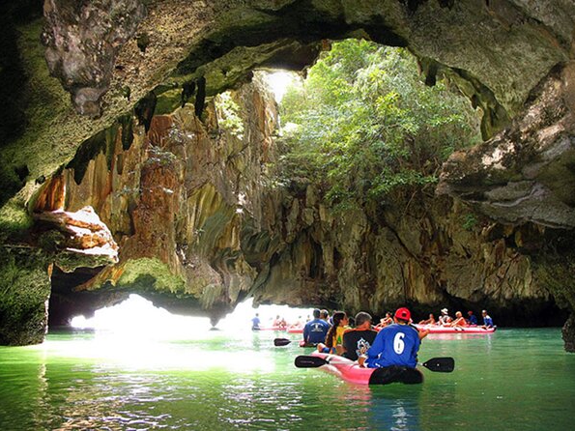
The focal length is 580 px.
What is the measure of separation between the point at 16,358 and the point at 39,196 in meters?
3.09

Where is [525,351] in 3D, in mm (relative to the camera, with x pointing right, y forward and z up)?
(4980, 12022, -2844)

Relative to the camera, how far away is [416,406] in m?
5.41

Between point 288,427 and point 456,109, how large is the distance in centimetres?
1782

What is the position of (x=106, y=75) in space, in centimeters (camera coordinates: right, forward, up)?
(-191, 610, 148)

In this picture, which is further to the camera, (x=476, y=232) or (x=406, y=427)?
(x=476, y=232)

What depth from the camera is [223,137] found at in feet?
68.0

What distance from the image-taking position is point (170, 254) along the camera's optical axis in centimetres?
1869

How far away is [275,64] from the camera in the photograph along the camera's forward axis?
11.3m

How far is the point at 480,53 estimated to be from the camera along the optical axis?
8.81 m

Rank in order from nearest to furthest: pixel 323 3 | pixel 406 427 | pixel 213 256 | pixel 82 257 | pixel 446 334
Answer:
pixel 406 427
pixel 323 3
pixel 82 257
pixel 446 334
pixel 213 256

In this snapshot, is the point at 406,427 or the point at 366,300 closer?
the point at 406,427

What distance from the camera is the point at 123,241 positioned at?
59.3ft

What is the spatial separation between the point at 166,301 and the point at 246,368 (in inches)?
682

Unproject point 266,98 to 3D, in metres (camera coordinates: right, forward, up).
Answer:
(-0.92, 24.80, 5.06)

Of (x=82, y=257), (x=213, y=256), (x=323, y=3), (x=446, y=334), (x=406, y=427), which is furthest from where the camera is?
(x=213, y=256)

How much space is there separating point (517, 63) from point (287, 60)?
440cm

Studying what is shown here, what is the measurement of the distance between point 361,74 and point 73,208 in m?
11.1

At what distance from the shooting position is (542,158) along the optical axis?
7000 millimetres

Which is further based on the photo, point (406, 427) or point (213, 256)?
point (213, 256)

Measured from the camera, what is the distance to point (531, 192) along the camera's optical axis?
787cm

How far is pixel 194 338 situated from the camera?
20.4 metres

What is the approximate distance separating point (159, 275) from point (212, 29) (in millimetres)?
12690
